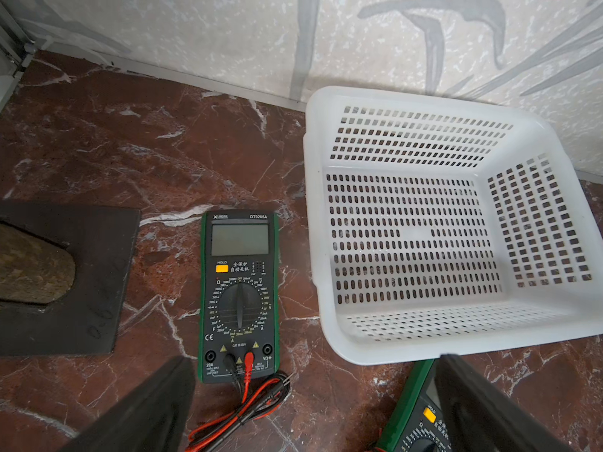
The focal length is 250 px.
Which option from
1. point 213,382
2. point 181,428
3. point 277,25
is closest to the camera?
point 181,428

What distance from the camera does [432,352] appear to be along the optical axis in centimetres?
21.3

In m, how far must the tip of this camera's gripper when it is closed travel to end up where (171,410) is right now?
0.049

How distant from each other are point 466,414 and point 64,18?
54.7cm

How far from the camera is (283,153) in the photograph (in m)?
0.367

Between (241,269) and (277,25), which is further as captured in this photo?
(277,25)

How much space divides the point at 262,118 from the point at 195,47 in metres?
0.126

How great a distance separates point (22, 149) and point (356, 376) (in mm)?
461

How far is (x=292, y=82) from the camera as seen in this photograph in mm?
395

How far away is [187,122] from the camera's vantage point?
356 millimetres

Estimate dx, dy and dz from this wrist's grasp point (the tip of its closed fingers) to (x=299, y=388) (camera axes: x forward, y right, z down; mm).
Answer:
(188, -6, 119)

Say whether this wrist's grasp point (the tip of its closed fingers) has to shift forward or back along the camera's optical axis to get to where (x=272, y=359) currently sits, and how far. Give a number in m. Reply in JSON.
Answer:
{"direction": "forward", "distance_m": 0.170}

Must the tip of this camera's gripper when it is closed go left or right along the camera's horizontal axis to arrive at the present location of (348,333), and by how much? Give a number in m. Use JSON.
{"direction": "right", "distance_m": 0.037}

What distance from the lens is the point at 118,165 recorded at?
1.058ft

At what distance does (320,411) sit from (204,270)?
0.632 ft

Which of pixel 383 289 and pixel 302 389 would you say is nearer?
pixel 302 389

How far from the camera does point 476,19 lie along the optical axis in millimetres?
290

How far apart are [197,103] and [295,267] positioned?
0.846ft

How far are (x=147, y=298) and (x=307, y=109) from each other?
0.257 m

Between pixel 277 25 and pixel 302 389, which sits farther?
pixel 277 25

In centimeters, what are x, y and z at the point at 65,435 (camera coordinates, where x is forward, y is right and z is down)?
(24.1, -21.3, 17.8)

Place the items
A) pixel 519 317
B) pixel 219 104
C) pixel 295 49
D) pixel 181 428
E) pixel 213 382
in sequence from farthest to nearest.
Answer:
1. pixel 219 104
2. pixel 295 49
3. pixel 519 317
4. pixel 213 382
5. pixel 181 428

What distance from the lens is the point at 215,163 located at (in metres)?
0.345

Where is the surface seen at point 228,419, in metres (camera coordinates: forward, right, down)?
(0.242, -0.067, 0.170)

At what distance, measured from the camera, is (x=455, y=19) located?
29.3cm

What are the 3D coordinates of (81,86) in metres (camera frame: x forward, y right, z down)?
(0.345, -0.286, -0.171)

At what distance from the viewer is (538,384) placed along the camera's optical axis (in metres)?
0.330
